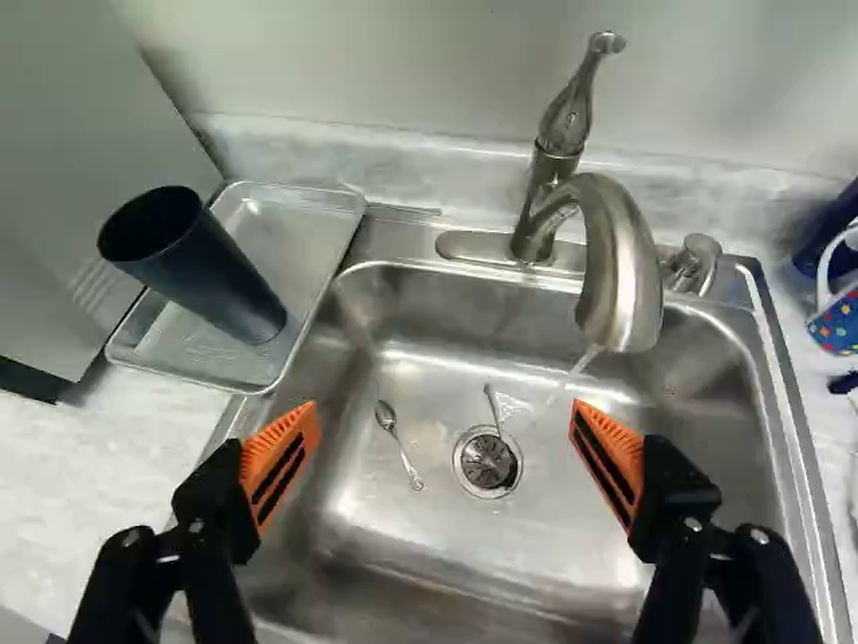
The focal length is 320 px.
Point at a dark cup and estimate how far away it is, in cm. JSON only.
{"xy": [200, 263], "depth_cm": 27.6}
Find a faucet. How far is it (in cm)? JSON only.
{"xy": [617, 263], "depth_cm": 19.5}
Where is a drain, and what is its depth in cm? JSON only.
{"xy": [485, 463], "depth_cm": 52.6}
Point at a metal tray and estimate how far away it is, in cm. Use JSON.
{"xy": [311, 274], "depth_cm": 44.7}
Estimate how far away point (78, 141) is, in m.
0.303
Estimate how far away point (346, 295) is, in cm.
47.6
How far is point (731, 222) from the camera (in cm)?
42.4
